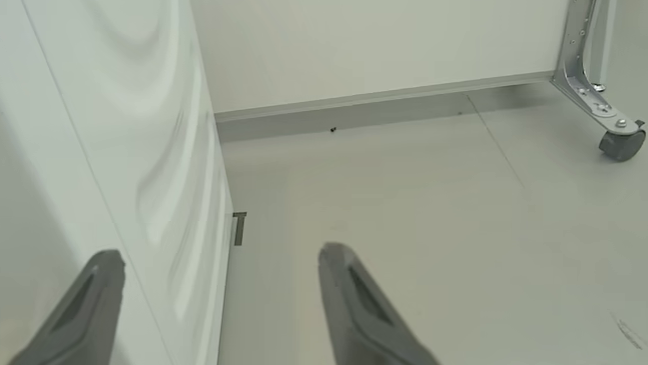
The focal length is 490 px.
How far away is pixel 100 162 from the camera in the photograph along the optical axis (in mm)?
274

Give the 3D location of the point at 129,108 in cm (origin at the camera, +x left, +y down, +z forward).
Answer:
(13.7, -5.2, 33.0)

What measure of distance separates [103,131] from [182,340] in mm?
211

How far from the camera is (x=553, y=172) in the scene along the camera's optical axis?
0.774 meters

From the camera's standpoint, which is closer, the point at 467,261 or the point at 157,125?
the point at 157,125

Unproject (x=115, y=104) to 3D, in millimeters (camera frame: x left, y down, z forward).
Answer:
(136, -51, 303)

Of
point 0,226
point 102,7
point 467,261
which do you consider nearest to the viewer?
point 0,226

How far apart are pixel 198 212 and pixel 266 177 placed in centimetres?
30.6

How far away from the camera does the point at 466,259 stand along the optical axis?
0.656 meters

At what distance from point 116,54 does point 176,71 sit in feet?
0.495

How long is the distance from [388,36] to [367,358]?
29.61 inches

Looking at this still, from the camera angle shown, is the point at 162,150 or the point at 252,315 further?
the point at 252,315

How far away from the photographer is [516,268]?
0.641 metres

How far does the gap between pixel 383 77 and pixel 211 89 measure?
0.276 meters

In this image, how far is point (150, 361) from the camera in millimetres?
328

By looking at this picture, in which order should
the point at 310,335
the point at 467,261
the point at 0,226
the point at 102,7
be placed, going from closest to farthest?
the point at 0,226
the point at 102,7
the point at 310,335
the point at 467,261

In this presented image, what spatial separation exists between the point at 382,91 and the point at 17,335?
0.677m

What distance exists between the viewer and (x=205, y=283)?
0.511 meters

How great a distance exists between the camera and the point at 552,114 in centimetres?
88.3

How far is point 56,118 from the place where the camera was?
0.227 meters

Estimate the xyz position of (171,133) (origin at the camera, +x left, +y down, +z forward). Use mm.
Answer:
(138, -45, 431)

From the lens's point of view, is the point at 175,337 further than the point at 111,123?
Yes

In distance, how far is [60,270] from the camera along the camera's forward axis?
0.240 meters
